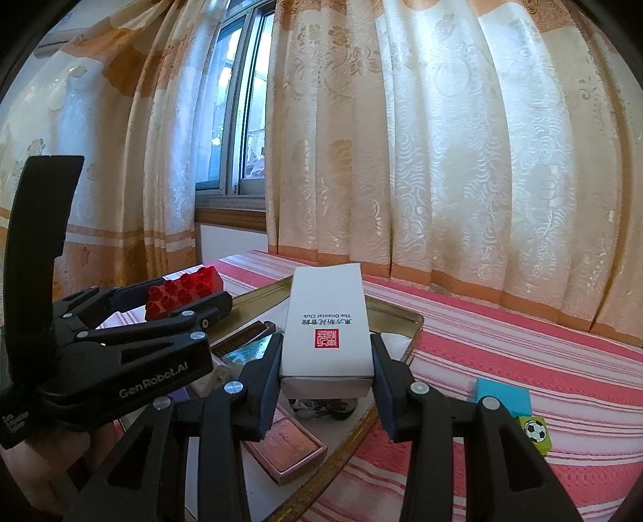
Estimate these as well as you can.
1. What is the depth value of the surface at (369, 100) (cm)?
39.7 cm
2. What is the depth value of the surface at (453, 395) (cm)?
20.9 cm
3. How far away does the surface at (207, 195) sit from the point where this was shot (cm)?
89.2 cm
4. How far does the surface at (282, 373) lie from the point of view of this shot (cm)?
9.7 cm
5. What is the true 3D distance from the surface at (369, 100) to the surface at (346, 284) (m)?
0.448 m
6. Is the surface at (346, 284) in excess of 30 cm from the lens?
no
